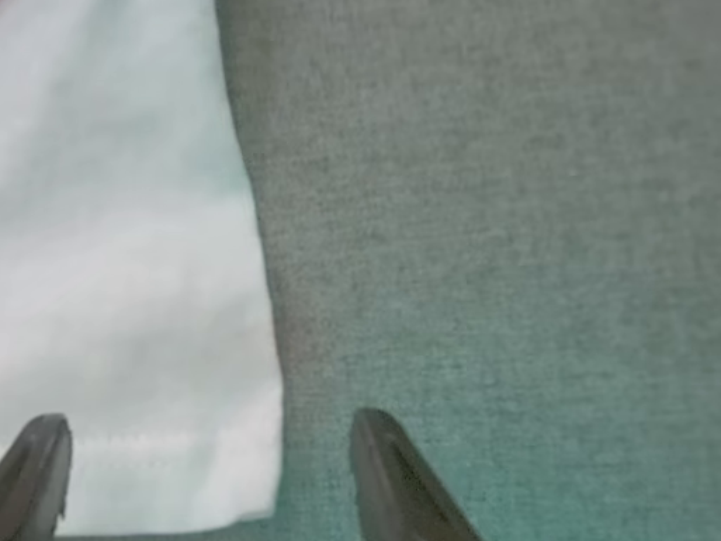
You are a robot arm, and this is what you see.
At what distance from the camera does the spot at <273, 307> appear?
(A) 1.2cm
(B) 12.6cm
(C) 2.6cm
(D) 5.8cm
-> B
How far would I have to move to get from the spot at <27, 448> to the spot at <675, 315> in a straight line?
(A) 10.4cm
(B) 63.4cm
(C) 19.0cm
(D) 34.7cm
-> A
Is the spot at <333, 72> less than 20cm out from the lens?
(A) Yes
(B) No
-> A
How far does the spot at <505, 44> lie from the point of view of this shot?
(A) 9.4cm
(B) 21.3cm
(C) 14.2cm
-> C
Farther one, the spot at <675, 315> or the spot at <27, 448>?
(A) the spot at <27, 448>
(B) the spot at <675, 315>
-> B
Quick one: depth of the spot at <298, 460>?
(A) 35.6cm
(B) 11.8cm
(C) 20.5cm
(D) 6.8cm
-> B
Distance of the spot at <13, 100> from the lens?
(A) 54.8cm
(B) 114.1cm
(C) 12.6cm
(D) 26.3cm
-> C
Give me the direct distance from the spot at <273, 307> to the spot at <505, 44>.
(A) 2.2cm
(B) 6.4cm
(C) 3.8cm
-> B
